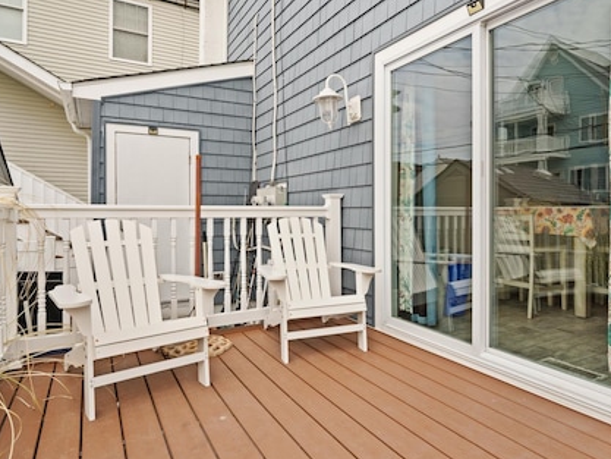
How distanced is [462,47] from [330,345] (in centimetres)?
213

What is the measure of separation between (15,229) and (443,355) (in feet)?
8.84

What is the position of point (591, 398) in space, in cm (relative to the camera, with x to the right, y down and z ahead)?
(129, 76, 188)

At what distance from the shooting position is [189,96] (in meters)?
5.81

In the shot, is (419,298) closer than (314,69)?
Yes

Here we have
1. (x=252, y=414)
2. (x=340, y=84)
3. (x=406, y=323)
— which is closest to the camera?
(x=252, y=414)

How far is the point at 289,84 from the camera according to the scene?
16.9 feet

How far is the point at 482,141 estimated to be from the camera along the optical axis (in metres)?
2.43

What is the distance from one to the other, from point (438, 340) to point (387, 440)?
45.3 inches

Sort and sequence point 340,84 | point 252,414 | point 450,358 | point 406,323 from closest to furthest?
point 252,414 < point 450,358 < point 406,323 < point 340,84

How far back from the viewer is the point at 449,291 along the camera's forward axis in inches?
109

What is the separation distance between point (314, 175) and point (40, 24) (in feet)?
22.0

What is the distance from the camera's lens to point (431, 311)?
293 centimetres

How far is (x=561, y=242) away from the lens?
6.86ft

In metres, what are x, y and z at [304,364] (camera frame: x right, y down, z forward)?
(0.00, 0.83, 2.76)

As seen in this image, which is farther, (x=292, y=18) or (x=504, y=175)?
(x=292, y=18)

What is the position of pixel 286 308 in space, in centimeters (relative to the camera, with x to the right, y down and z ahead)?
(-11, 50, 283)

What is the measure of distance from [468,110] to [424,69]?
1.93 ft

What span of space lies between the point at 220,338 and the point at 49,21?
7.75m

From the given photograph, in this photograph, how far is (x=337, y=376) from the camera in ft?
8.33

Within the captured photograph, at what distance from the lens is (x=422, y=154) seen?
3008 mm

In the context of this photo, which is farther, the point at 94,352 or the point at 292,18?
the point at 292,18

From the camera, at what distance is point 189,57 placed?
9267mm
